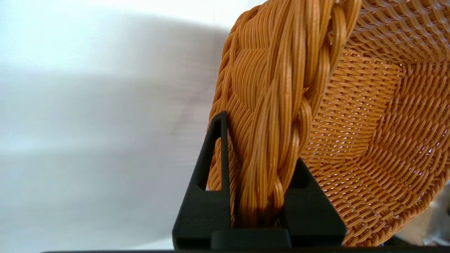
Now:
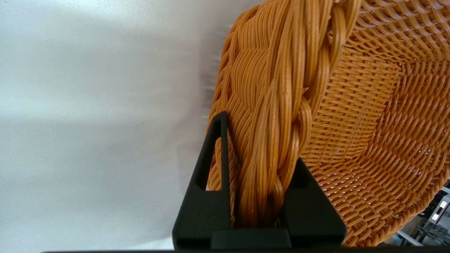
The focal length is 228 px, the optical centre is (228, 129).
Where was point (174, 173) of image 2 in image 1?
[155, 194]
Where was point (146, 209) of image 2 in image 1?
[134, 228]
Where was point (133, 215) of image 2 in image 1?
[123, 234]
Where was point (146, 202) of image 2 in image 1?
[133, 222]
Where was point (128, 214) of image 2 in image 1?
[119, 233]
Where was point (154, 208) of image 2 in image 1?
[142, 226]
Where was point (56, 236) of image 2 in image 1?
out of view
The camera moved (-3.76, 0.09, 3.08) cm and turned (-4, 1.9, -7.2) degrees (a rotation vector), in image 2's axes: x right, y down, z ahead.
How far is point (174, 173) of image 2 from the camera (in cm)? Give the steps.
In image 1: (155, 194)
Lens distortion: small
Corrected for the turn = (155, 194) rotated by (4, -1.9, 7.2) degrees = (141, 168)
Parallax in x = 141 - 174 = -33 px
Pixels from centre = 141 - 228 = -87 px
Depth = (focal length * move right - pixels from centre * move ahead) / parallax = (228 * (-3.76) - (-87) * 3.08) / (-33) = (-857.28 - (-267.96)) / (-33) = -589.32 / (-33) = 17.9 cm
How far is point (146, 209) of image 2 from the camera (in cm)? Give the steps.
In image 1: (134, 228)
Lens distortion: small
Corrected for the turn = (134, 228) rotated by (4, -1.9, 7.2) degrees = (117, 198)
Parallax in x = 117 - 146 = -29 px
Pixels from centre = 117 - 228 = -111 px
Depth = (focal length * move right - pixels from centre * move ahead) / parallax = (228 * (-3.76) - (-111) * 3.08) / (-29) = (-857.28 - (-341.88)) / (-29) = -515.4 / (-29) = 17.8 cm
